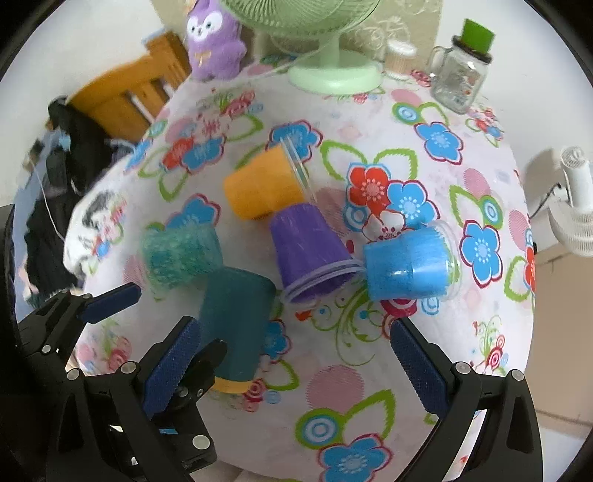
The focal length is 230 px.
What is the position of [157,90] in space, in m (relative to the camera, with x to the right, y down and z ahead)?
(-0.403, -0.480, 0.450)

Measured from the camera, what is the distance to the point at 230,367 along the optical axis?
0.163 meters

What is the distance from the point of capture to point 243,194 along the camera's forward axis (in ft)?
0.698

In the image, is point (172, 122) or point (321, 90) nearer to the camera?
point (321, 90)

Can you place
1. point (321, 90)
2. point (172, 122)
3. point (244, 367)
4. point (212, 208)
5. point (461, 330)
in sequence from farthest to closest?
point (172, 122) → point (321, 90) → point (212, 208) → point (461, 330) → point (244, 367)

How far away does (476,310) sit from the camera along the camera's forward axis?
0.197m

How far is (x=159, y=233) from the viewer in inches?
7.97

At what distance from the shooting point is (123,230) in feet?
0.940

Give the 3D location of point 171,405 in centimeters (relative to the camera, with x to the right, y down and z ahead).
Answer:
(-5.4, 6.6, 7.2)

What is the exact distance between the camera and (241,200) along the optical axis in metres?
0.216

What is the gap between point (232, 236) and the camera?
25.7cm

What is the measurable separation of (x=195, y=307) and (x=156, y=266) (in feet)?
0.238

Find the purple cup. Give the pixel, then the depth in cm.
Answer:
(307, 252), 17.4 cm

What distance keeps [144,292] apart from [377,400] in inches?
12.22

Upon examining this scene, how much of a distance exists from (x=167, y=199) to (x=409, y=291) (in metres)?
0.322

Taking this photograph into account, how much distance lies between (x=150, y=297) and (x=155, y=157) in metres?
0.241

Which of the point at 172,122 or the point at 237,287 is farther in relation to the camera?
the point at 172,122

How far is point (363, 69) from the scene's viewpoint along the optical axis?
29.2 centimetres
